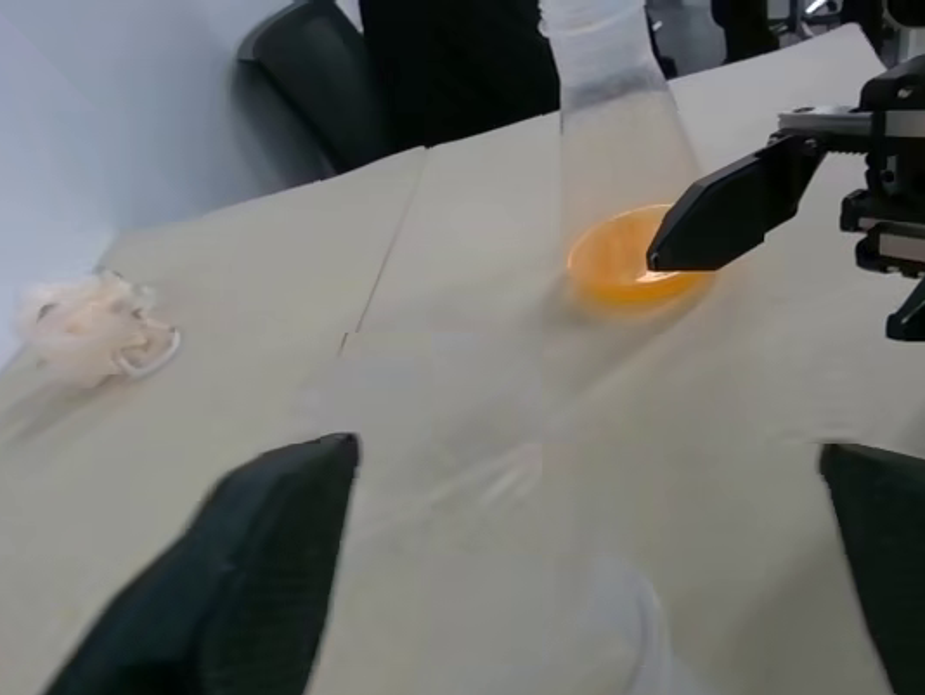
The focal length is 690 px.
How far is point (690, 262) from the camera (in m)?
0.209
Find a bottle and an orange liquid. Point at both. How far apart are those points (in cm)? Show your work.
Bottle: pixel (629, 160), depth ≈ 36.0 cm
Orange liquid: pixel (608, 276), depth ≈ 39.4 cm
Offset across the image ≈ 5.5 cm
Depth offset = 39.4 - 36.0 = 3.4 cm
Total distance = √(offset across the image² + depth offset²) = √(5.5² + 3.4²) = 6.5 cm
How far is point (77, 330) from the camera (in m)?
0.506
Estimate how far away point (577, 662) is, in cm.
24.4
